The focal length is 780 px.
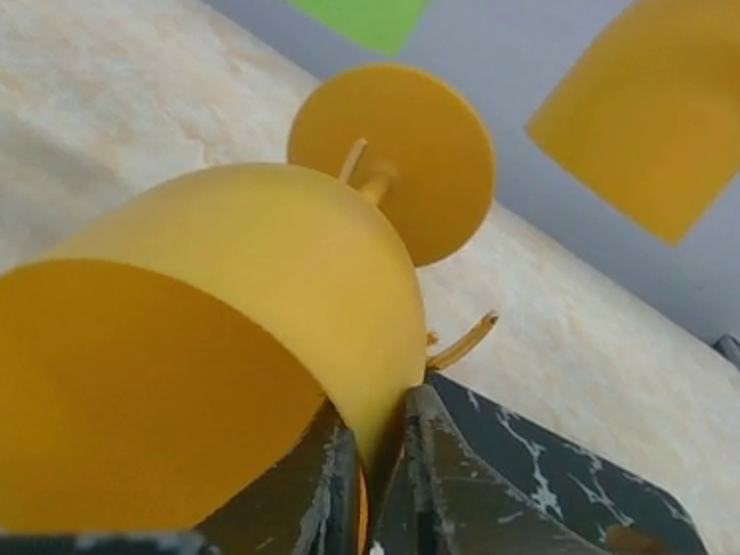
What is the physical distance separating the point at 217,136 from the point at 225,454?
0.29 meters

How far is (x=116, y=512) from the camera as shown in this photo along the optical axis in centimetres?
16.3

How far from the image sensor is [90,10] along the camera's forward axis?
0.46 meters

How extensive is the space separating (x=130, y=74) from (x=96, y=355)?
11.95 inches

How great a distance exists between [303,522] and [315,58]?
63.6 centimetres

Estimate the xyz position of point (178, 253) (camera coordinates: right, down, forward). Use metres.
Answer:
(-0.032, -0.004, 0.128)

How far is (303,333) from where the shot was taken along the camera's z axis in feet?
0.42

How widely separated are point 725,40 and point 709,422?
1.244 feet

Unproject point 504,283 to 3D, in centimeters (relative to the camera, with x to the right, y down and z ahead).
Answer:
(9.2, 0.4, 53.5)

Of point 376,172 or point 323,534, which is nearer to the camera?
point 323,534

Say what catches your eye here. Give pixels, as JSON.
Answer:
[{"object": "yellow wine glass", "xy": [189, 321]}]

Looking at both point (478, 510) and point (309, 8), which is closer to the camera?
point (478, 510)

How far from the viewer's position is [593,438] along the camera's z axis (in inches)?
17.22

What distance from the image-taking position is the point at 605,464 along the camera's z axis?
14.72 inches

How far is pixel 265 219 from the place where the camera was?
0.14m

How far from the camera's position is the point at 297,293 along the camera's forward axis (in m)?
0.13

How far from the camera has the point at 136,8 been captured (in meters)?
0.51

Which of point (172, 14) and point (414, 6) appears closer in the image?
point (414, 6)
